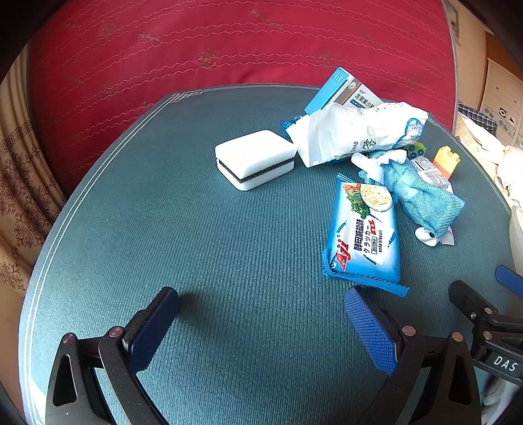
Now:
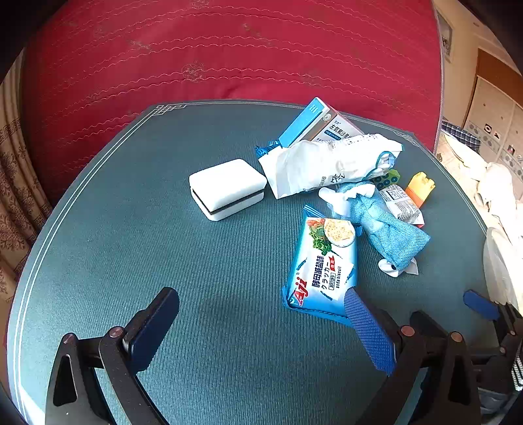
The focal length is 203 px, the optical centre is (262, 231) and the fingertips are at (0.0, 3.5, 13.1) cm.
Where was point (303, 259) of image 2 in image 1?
[343, 222]
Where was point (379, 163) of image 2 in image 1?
[407, 130]
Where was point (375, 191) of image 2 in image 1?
[406, 159]
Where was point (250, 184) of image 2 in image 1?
[280, 151]
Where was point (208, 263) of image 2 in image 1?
[239, 232]
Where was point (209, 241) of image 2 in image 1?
[240, 210]
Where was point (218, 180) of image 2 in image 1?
[246, 148]
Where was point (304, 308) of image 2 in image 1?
[348, 273]
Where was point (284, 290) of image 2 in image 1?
[324, 255]
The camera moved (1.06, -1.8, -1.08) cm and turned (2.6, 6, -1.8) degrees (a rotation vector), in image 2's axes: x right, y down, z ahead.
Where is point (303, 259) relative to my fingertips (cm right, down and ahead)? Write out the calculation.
Same point in image 1: (343, 222)
Lens distortion: small
With the camera's turn undone = (343, 222) rotated by (-2.6, -6, 1.8) degrees = (319, 234)
Disparity in y = 234 - 259 = -25 px
Pixels from centre = 234 - 231 = 3 px
Depth = (focal length * move down - pixels from centre * move ahead) / disparity = (203 * (-1.8) - 3 * (-1.08)) / (-25) = (-365.4 - (-3.24)) / (-25) = -362.16 / (-25) = 14.5 cm
Right of the camera = (x - centre x) * depth / focal length = (303 - 262) * 14.5 / 203 = 2.9 cm
Down from the camera = (y - centre y) * depth / focal length = (259 - 231) * 14.5 / 203 = 2.0 cm
Offset = (right, down, depth) - fingertips = (2.9, 2.0, 14.5) - (0.0, 3.5, 13.1) = (2.9, -1.5, 1.4) cm
Is that point where the fingertips would close? no
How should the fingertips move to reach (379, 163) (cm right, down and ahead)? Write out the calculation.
Same point in image 1: (407, 130)
Lens distortion: too large to triangulate
Depth by eye ~ 16.1 cm
Right of the camera ~ 11.1 cm
Down from the camera ~ -6.5 cm
Offset = (right, down, depth) - fingertips = (11.1, -6.5, 16.1) - (0.0, 3.5, 13.1) = (11.1, -10.0, 3.0) cm
Is that point where the fingertips would close? no
